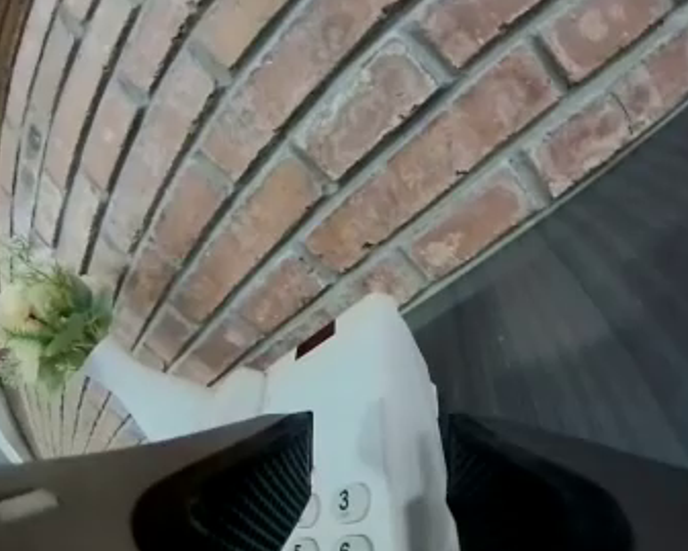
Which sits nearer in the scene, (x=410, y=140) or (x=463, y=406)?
(x=463, y=406)

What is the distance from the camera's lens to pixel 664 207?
119 millimetres

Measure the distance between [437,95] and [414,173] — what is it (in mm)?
61

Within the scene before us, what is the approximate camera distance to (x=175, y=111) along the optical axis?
0.800 ft

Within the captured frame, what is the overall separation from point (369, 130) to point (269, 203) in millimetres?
109

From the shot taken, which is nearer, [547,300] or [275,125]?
[547,300]

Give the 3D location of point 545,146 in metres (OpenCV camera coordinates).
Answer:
(0.150, -0.098, 0.193)

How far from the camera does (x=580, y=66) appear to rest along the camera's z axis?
15.7 centimetres

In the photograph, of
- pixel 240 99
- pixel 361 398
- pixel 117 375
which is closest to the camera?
pixel 361 398

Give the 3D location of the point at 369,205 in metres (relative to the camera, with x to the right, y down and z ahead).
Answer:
(0.021, -0.058, 0.251)

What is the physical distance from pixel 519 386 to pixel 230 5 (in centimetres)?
32.6

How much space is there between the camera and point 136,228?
0.32m

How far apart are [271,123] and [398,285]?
0.583 feet

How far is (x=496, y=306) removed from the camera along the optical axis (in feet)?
0.64

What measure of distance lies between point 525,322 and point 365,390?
0.10 m

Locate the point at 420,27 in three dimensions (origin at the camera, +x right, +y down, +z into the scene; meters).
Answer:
(0.049, -0.172, 0.175)

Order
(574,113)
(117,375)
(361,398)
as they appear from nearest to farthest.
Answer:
(361,398) → (574,113) → (117,375)

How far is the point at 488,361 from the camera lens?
6.64 inches

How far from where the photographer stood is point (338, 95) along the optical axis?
0.21 m

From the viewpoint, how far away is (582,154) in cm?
18.6

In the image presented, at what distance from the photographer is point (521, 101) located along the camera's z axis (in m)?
0.18

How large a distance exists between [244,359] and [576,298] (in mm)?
367

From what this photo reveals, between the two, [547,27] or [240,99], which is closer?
[547,27]
